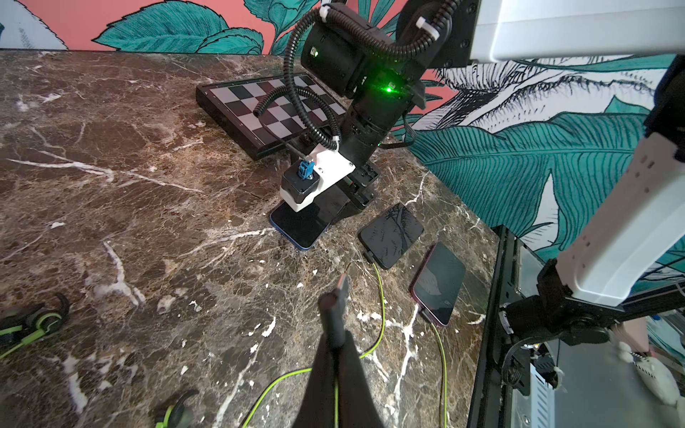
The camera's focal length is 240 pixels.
How far back from the surface at column 355, row 95 is the surface at column 406, row 344 along the optical axis? Roughly is fine. Tell me briefly.
=> About 5 cm.
How far back from the earphone plug at column 339, row 293 is the surface at column 259, row 412 along the optical axis? Roughly is fine. Tell me briefly.
=> About 13 cm.
How far back from the surface at column 72, row 328 is the surface at column 501, row 351 along the optical axis? Roughly is fine. Tell me briefly.
=> About 18 cm.
